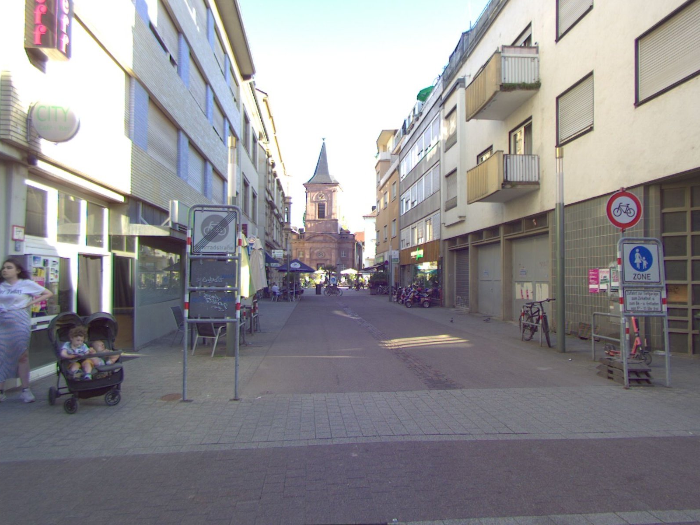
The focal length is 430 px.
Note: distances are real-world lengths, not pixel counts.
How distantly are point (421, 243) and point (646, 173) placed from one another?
19.4m

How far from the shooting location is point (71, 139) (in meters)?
7.02

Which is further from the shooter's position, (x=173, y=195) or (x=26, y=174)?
(x=173, y=195)

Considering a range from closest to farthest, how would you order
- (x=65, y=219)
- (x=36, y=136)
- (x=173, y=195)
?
(x=36, y=136) → (x=65, y=219) → (x=173, y=195)

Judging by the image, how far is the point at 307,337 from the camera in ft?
37.1

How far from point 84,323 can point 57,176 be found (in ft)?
9.52

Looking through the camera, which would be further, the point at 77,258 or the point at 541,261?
the point at 541,261

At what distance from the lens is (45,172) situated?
279 inches

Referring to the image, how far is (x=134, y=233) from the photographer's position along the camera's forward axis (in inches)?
372

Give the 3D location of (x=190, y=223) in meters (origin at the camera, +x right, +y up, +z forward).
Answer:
(-2.18, 0.52, 5.95)

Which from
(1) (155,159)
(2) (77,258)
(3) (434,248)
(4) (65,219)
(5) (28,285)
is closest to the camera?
(5) (28,285)

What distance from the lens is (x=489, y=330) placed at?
13.1m

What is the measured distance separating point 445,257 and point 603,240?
1332 cm

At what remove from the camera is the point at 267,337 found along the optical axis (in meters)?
11.0

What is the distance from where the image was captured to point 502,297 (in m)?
16.9

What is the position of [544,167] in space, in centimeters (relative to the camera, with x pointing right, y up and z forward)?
(612, 285, 1347)

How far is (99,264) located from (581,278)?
39.1ft

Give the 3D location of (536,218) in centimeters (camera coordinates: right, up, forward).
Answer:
(642, 144, 1472)

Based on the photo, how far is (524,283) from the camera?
15.8 m

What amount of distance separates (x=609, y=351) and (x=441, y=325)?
5739mm

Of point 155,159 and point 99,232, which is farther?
point 155,159

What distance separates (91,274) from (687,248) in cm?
1260

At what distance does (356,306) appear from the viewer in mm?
23205
